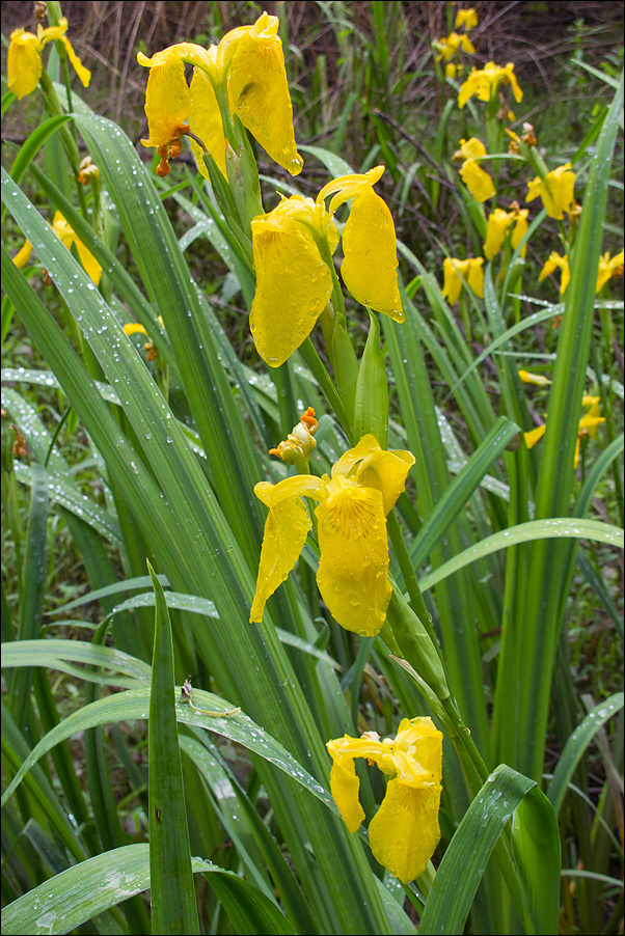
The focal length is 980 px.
Operator: I want to know how far the drooping yellow petal @ (287, 281) is from the camera.
Robot: 37.5cm or so.
Operator: How long is it, the drooping yellow petal @ (287, 281)?
Robot: I'd say 6.5cm.
Operator: Edge to edge, how wide is the drooping yellow petal @ (287, 281)?
Robot: I'd estimate 2.8cm.
